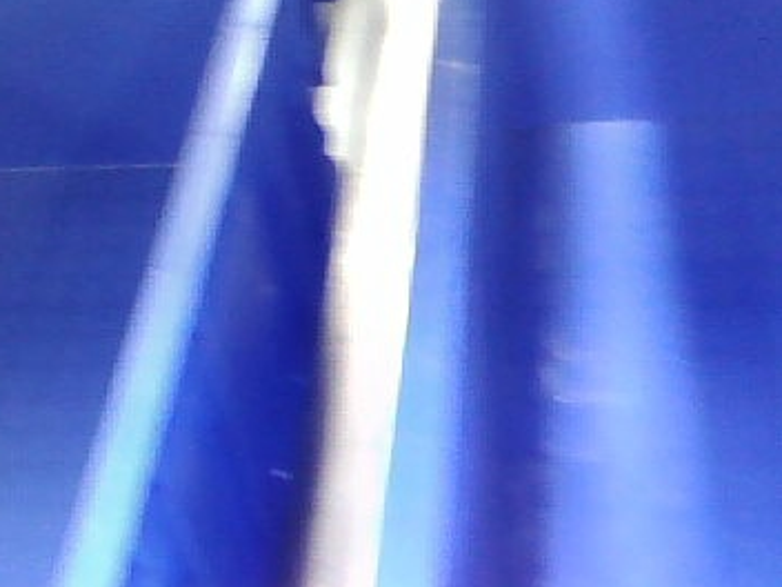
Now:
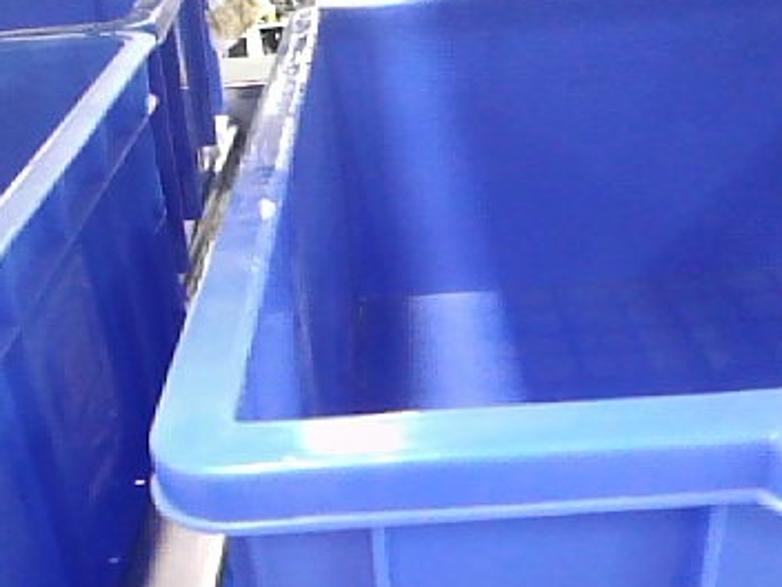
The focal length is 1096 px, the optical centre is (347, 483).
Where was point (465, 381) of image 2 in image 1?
[620, 255]
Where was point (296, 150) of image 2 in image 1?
[469, 123]
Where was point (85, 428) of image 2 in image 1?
[256, 378]
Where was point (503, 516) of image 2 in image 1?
out of view
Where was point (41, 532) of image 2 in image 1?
[229, 515]
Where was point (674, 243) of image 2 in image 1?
out of view
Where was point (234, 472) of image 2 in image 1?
out of view
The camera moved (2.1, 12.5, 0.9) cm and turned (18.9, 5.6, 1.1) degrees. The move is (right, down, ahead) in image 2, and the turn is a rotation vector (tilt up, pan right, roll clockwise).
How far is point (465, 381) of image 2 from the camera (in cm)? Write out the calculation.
Same point in image 1: (620, 255)
Lens distortion: small
Without the rotation = (620, 255) rotated by (-18.9, -5.6, -1.1) degrees = (504, 618)
Disparity in y = 618 - 381 = 237 px
Pixels from centre = 618 - 483 = 135 px
Depth = (focal length × move down - pixels from centre × move ahead) / disparity = (1096 × 12.5 - 135 × 0.9) / 237 = (13700 - 121.5) / 237 = 13578.5 / 237 = 57.3 cm
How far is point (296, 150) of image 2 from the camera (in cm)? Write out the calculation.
Same point in image 1: (469, 123)
Lens distortion: small
Without the rotation = (469, 123) rotated by (-18.9, -5.6, -1.1) degrees = (354, 497)
Disparity in y = 497 - 150 = 347 px
Pixels from centre = 497 - 483 = 14 px
Depth = (focal length × move down - pixels from centre × move ahead) / disparity = (1096 × 12.5 - 14 × 0.9) / 347 = (13700 - 12.6) / 347 = 13687.4 / 347 = 39.4 cm
